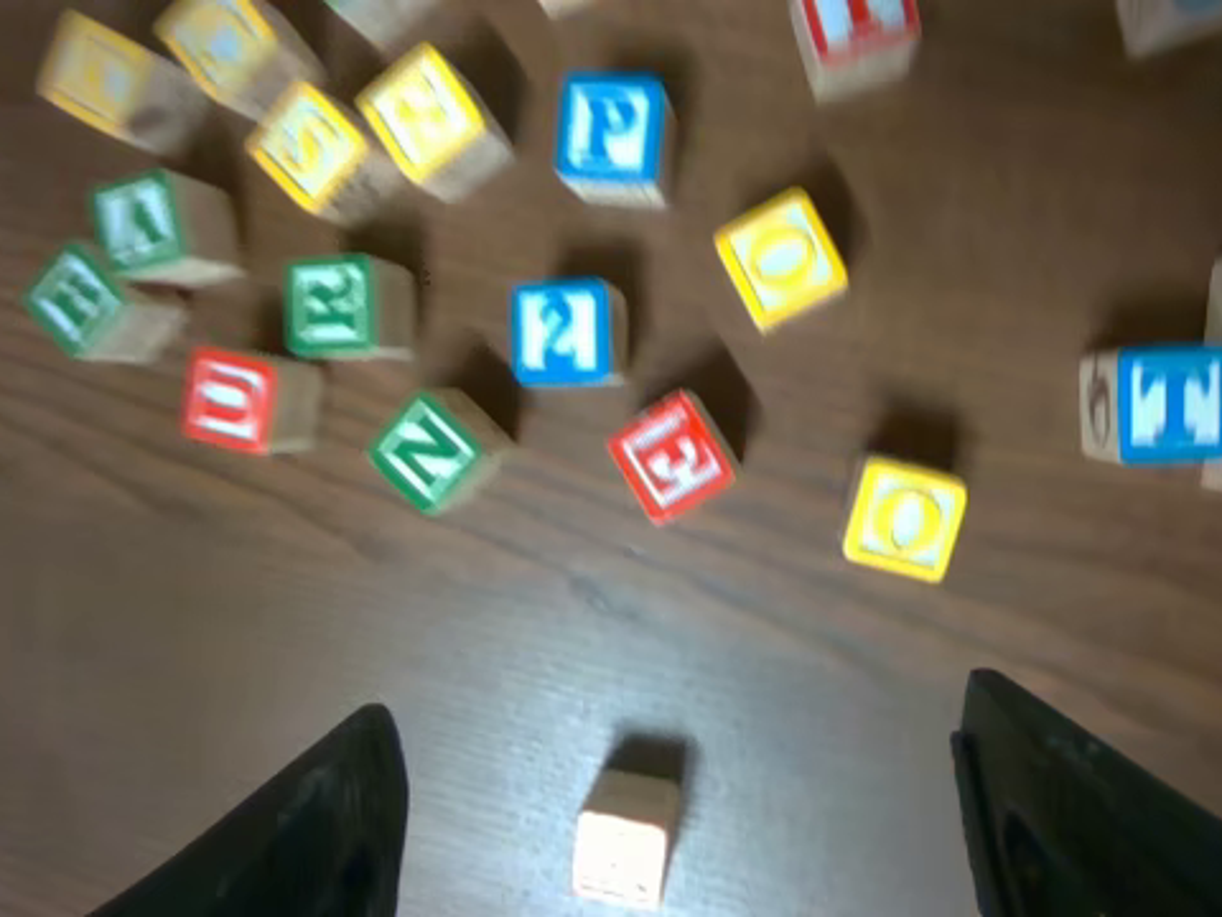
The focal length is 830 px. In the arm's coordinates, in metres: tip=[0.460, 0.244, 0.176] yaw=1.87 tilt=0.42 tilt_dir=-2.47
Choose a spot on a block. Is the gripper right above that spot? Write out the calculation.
Block: pixel (785, 268)
Spot straight below the gripper: (744, 537)
Error right in the image: about 0.013 m
Error up in the image: about 0.083 m
Image right, in the arm's axes = (cos(yaw), sin(yaw)) = (cos(1.87), sin(1.87)) = (-0.295, 0.956)
Image up, in the arm's axes = (-sin(yaw), cos(yaw)) = (-0.956, -0.295)
Move = error right * image right + error up * image up = 0.013 * (-0.295, 0.956) + 0.083 * (-0.956, -0.295) = (-0.083, -0.012) m
New position = tip + move = (0.460, 0.244) + (-0.083, -0.012) = (0.377, 0.232) m
Length of the move = sqrt((-0.083)^2 + (-0.012)^2) = 0.084 m
Lined up (within 0.02 m)? 0.084 >= 0.02, so no
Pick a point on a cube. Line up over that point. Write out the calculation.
Cube: pixel (910, 500)
Spot straight below the gripper: (744, 537)
Error right in the image: about 0.050 m
Error up in the image: about 0.016 m
Image right, in the arm's axes = (cos(yaw), sin(yaw)) = (cos(1.87), sin(1.87)) = (-0.295, 0.956)
Image up, in the arm's axes = (-sin(yaw), cos(yaw)) = (-0.956, -0.295)
Move = error right * image right + error up * image up = 0.050 * (-0.295, 0.956) + 0.016 * (-0.956, -0.295) = (-0.030, 0.043) m
New position = tip + move = (0.460, 0.244) + (-0.030, 0.043) = (0.430, 0.287) m
Length of the move = sqrt((-0.030)^2 + 0.043^2) = 0.052 m
Lined up to begin with (within 0.02 m)? 0.052 >= 0.02, so no
